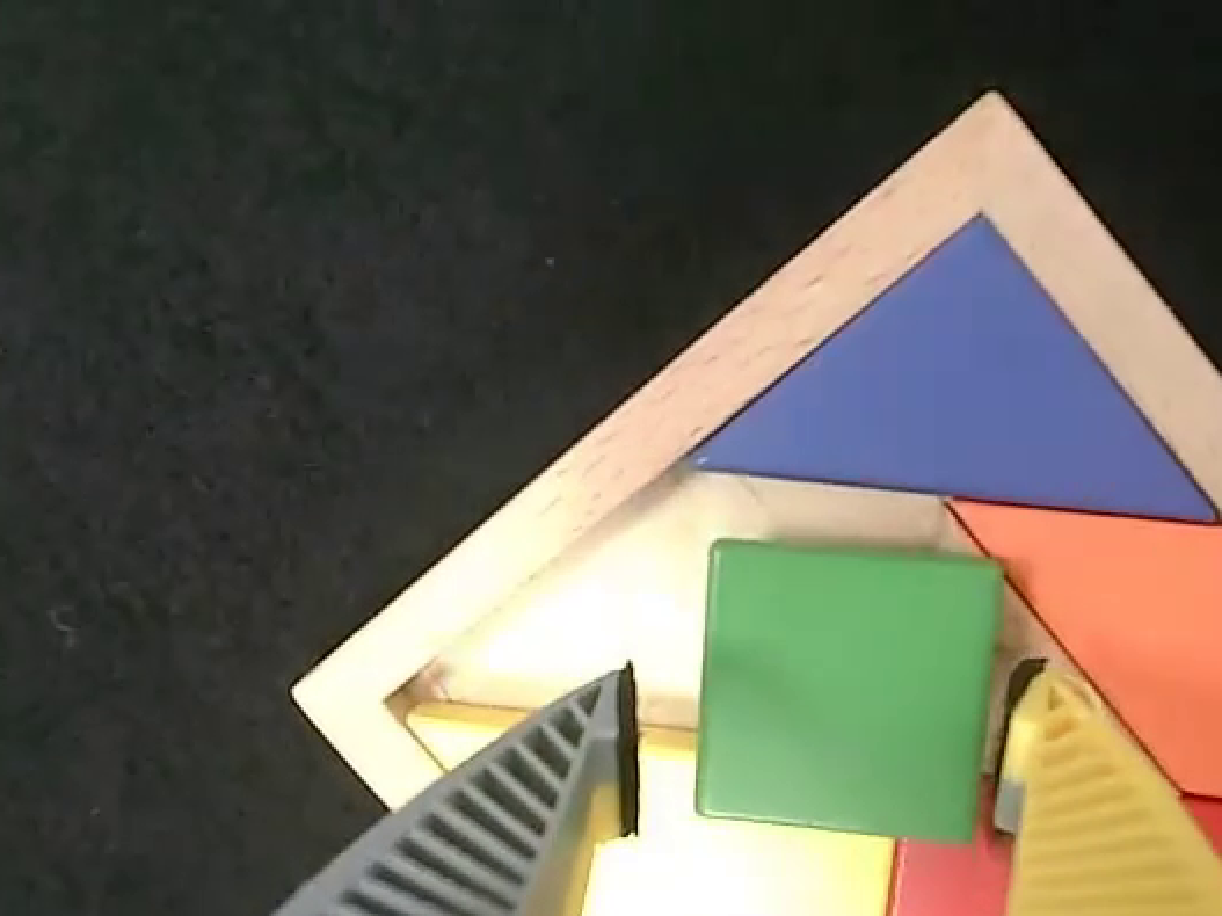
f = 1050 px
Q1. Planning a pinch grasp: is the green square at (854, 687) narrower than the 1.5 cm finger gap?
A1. No.

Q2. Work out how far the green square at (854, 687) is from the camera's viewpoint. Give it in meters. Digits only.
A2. 0.129

